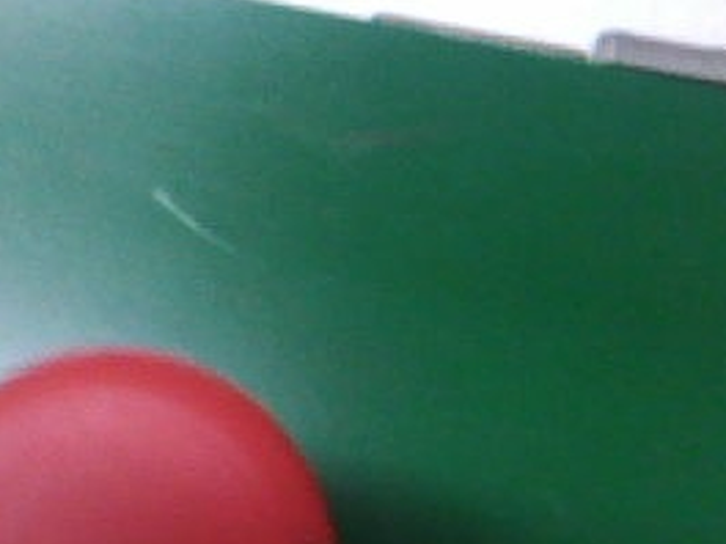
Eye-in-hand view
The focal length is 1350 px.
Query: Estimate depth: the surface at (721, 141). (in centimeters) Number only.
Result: 20.7
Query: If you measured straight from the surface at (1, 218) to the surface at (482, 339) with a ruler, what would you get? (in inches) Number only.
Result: 2.8
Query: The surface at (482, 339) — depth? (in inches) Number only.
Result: 7.7
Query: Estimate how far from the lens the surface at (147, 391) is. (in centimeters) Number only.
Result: 12.2
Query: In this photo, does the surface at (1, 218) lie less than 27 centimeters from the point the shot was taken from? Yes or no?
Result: Yes
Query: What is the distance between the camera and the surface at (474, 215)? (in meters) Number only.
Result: 0.199
